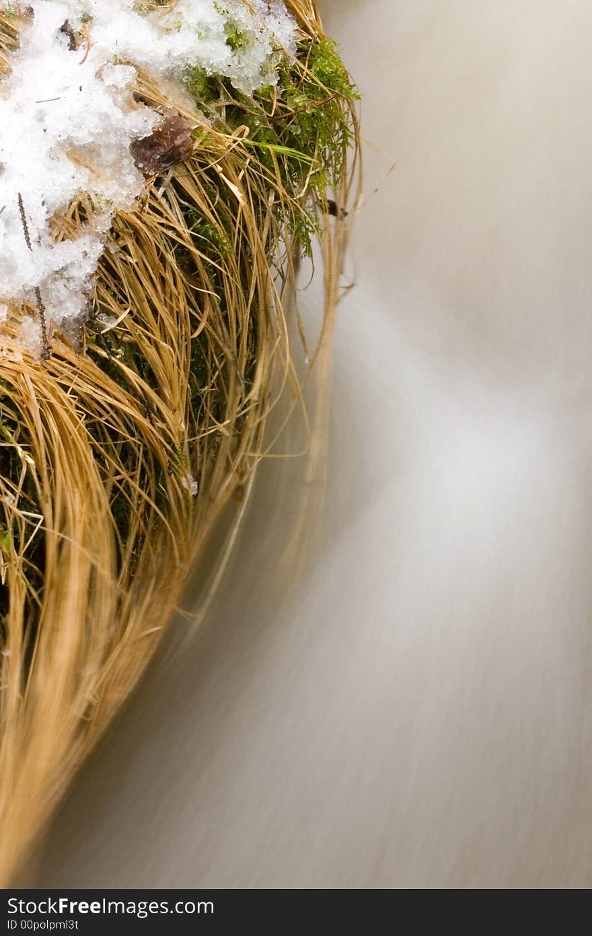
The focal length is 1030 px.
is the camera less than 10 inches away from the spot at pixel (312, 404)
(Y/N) N
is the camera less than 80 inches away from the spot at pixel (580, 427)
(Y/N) Y
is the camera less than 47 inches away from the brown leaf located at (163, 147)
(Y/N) Y
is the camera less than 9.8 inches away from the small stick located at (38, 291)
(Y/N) N
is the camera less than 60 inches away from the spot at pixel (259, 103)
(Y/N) Y
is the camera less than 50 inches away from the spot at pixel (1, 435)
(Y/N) Y
